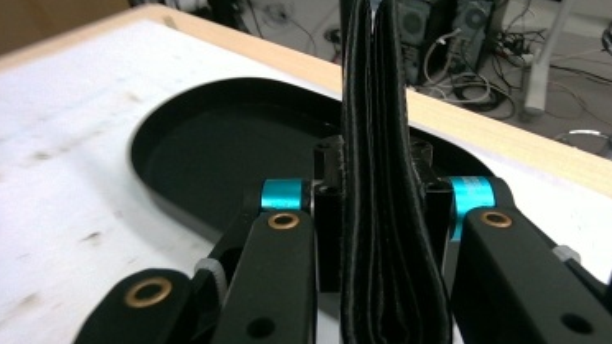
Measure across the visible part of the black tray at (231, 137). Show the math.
True span: about 15.6 cm
Edge pixels: (153, 196), (311, 92)
Apparent span = sqrt((311 - 153)^2 + (196 - 92)^2) = 189 px
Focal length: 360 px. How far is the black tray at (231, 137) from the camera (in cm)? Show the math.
Distance from the camera = focal length * true span / apparent span = 360 * 15.6 / 189 = 29.7 cm
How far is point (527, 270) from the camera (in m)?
0.061
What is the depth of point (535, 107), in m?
1.331
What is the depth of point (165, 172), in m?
0.292
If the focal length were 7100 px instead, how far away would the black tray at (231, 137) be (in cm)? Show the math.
Distance from the camera = focal length * true span / apparent span = 7100 * 15.6 / 189 = 586.0 cm
